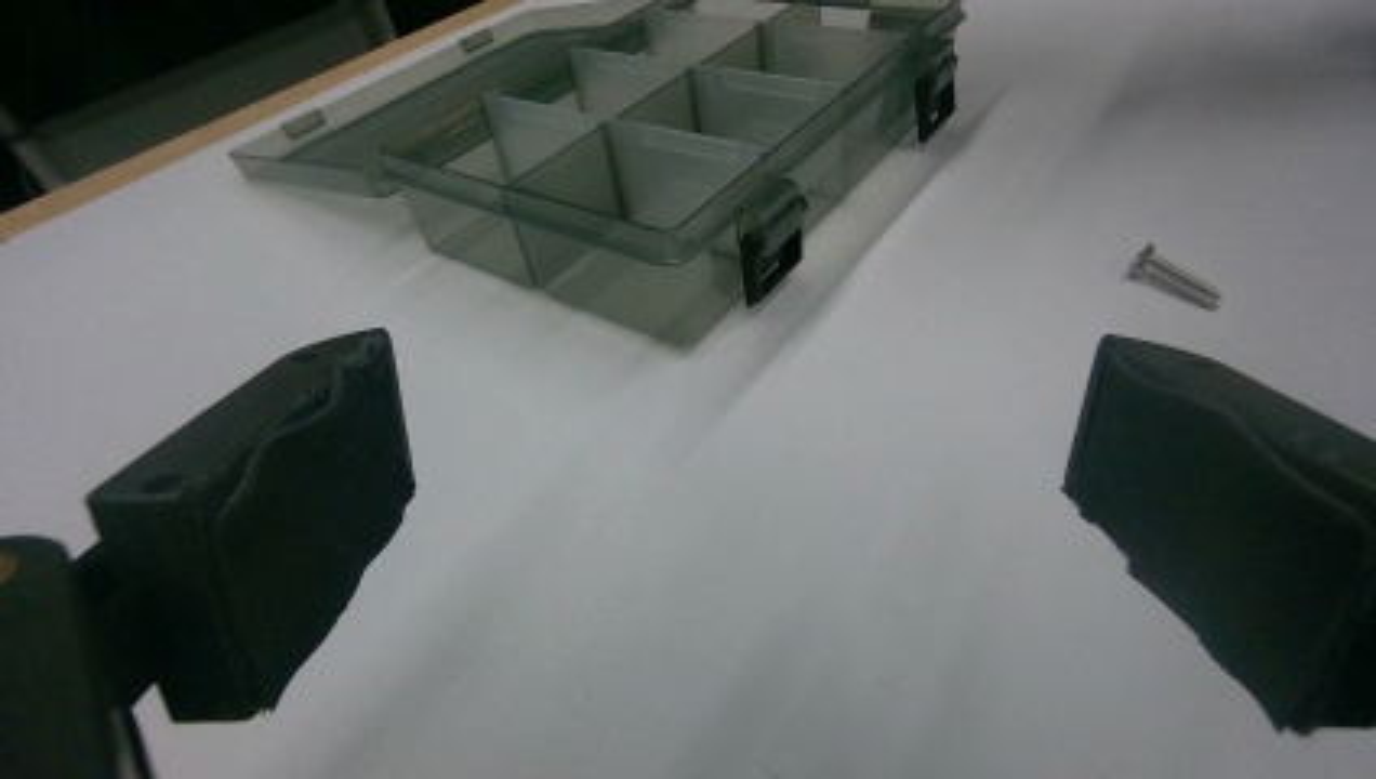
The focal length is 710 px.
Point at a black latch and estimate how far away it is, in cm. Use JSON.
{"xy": [767, 222], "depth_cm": 20.0}
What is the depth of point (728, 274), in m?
0.21
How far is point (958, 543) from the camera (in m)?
0.15
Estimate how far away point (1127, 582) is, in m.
0.14
